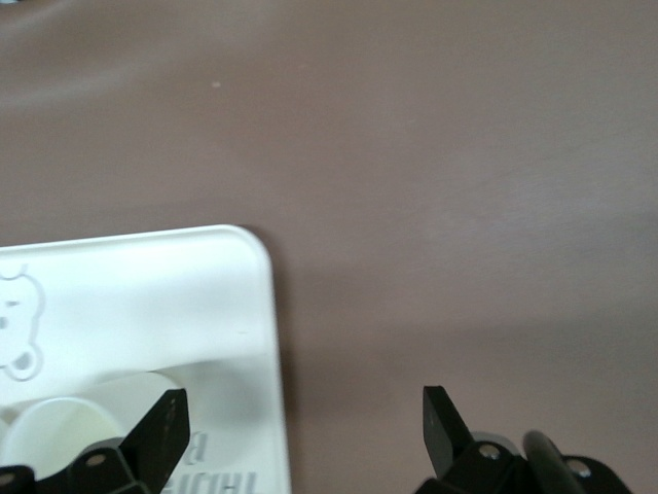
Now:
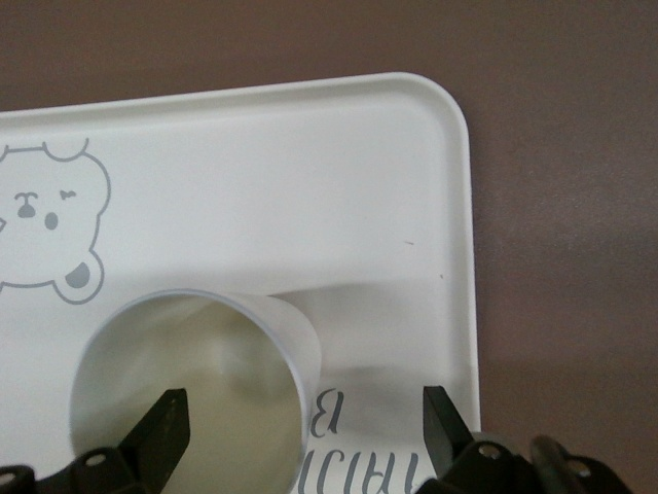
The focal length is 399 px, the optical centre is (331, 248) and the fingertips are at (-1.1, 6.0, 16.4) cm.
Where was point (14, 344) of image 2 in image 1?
out of view
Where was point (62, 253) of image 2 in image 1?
[10, 345]
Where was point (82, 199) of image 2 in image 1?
[23, 306]
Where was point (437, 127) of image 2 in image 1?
[252, 256]
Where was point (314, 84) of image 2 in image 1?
[171, 232]
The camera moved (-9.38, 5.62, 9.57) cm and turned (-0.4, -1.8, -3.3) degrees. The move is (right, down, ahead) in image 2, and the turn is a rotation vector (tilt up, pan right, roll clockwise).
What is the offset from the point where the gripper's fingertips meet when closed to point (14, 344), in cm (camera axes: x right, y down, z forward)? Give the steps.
Match in image 1: out of view, so can't triangulate
Depth by eye ≈ 22.0 cm
Right of the camera ≈ -17.7 cm
Down from the camera ≈ 5.3 cm
Offset = (right, down, depth) - fingertips = (-17.7, 5.3, 22.0) - (-1.1, 6.0, 16.4) = (-16.6, -0.7, 5.6) cm
Between the fingers? no
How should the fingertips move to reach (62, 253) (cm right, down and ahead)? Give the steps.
Match in image 1: (10, 345)
Lens distortion: small
Corrected for the turn = (10, 345) rotated by (0.4, 1.8, 3.3) degrees = (26, 322)
Shift in y = 322 - 253 = 69 px
Pixels from centre = 322 - 248 = 74 px
Depth = (focal length * move down - pixels from centre * move ahead) / shift = (399 * 5.62 - 74 * 9.57) / 69 = (2242.38 - 708.18) / 69 = 1534.2 / 69 = 22.2 cm
Right of the camera ≈ -15.2 cm
Down from the camera ≈ 0.3 cm
Offset = (right, down, depth) - fingertips = (-15.2, 0.3, 22.2) - (-1.1, 6.0, 16.4) = (-14.1, -5.7, 5.8) cm
Between the fingers? no
